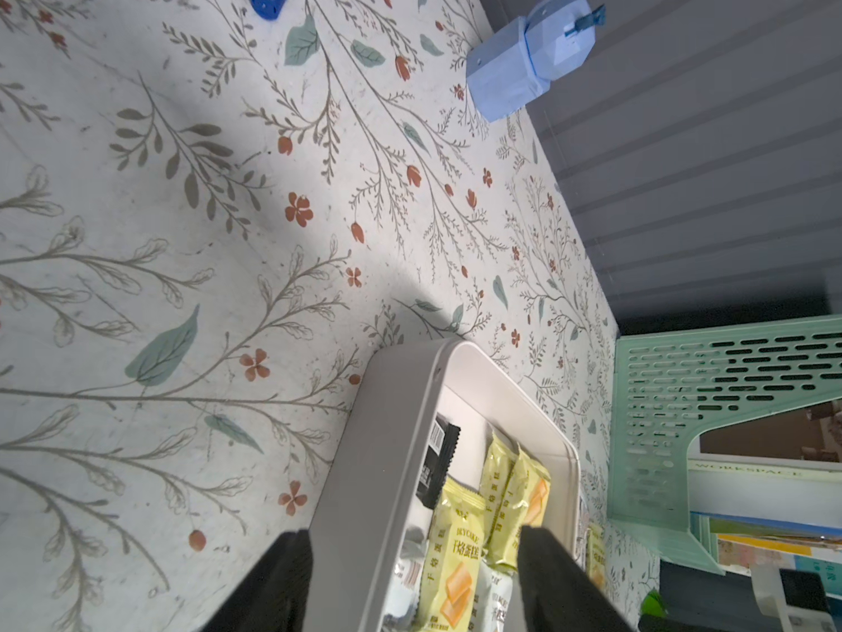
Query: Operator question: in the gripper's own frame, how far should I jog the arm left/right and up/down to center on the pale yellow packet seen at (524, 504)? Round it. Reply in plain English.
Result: The sideways and vertical offset from the gripper's axis to the pale yellow packet seen at (524, 504) is 8 cm right and 13 cm down.
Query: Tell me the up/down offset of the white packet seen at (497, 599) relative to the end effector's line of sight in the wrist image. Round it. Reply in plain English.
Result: In the eye-in-hand camera, the up/down gap between the gripper's aim and the white packet seen at (497, 599) is 18 cm down.
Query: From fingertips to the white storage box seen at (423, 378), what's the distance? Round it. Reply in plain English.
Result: From the end effector fingertips to the white storage box it is 10 cm.
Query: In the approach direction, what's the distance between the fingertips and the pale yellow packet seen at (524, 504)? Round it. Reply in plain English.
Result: The approach depth from the fingertips to the pale yellow packet seen at (524, 504) is about 12 cm.
